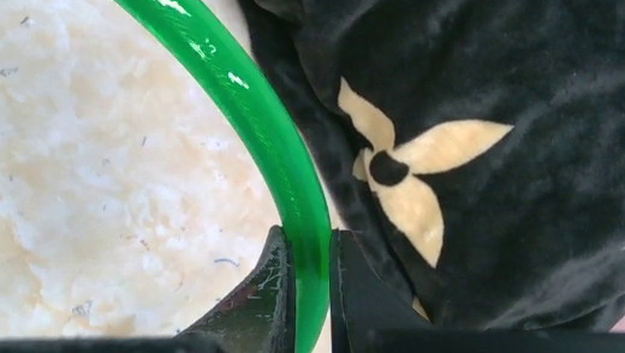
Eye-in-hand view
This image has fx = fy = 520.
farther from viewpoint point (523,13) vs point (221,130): point (221,130)
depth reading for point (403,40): 13.5 inches
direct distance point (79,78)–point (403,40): 8.6 inches
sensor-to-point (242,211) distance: 15.7 inches
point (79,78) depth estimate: 13.9 inches
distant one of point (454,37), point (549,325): point (549,325)
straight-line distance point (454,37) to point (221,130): 7.3 inches
